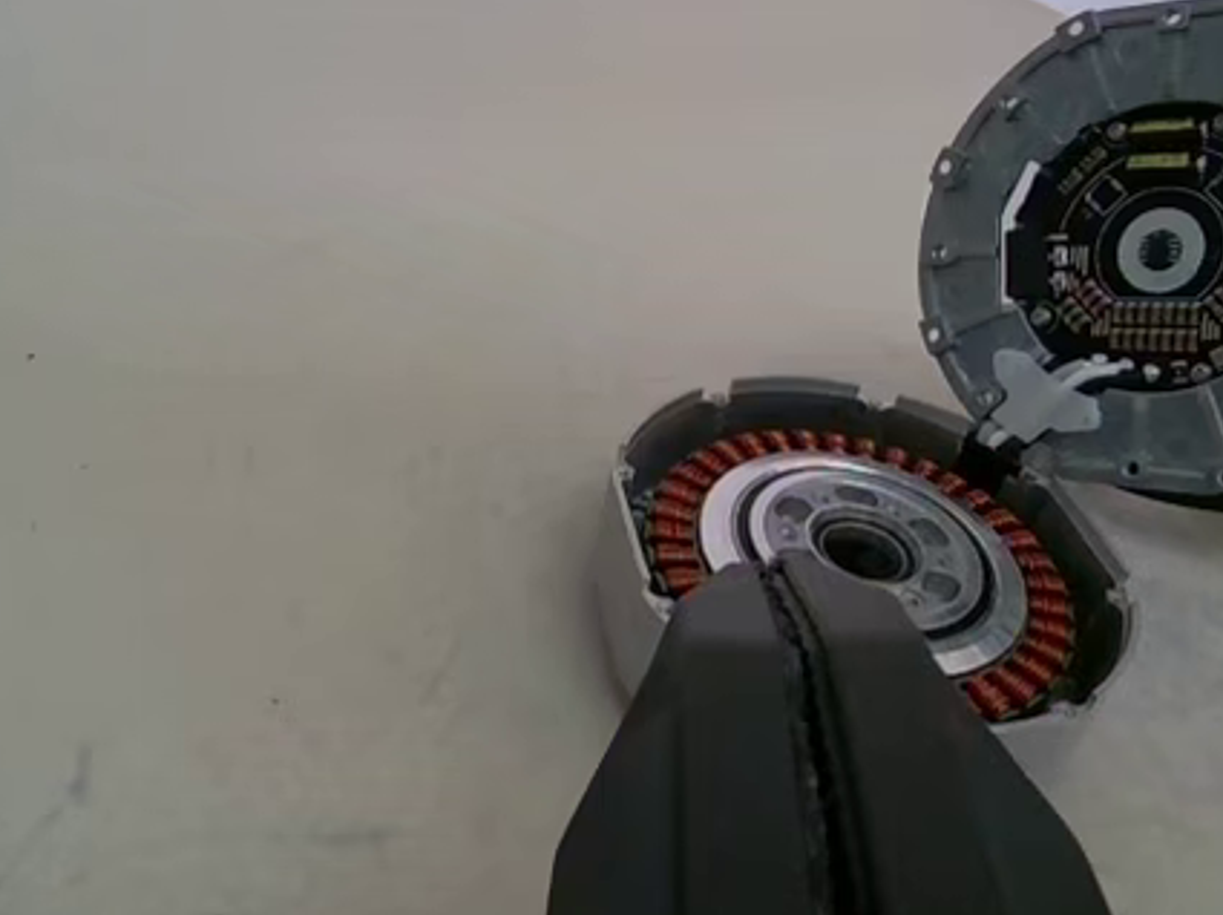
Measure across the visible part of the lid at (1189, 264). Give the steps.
Physical size ≈ 7.8 cm
Opposite edges: (1189, 1), (1189, 490)
Size in pixels = 490 − 1 = 489 px
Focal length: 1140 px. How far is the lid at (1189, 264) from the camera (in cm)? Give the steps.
Depth = focal length × physical size ÷ size in pixels = 1140 × 7.8 ÷ 489 = 18.2 cm
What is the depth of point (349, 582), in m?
0.19
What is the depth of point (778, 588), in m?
0.09
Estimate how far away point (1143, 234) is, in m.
0.19
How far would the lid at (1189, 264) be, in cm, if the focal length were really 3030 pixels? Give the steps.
Depth = focal length × physical size ÷ size in pixels = 3030 × 7.8 ÷ 489 = 48.3 cm
